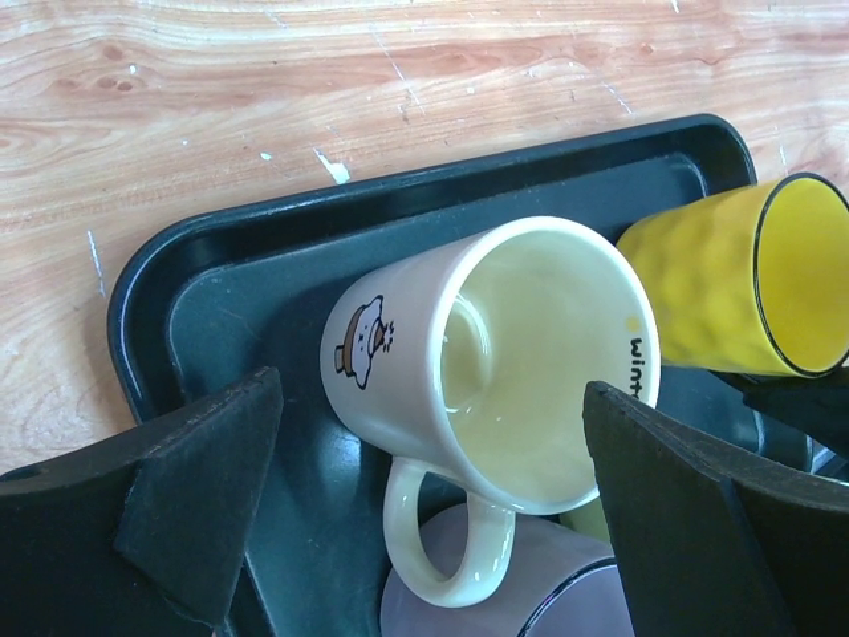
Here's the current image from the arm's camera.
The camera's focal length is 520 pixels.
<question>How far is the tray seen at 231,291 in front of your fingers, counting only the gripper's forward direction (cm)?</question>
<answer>4.8</answer>
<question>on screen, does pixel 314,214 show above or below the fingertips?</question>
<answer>above</answer>
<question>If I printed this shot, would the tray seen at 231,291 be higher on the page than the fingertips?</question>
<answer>yes</answer>
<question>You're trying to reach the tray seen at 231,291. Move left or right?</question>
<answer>left</answer>
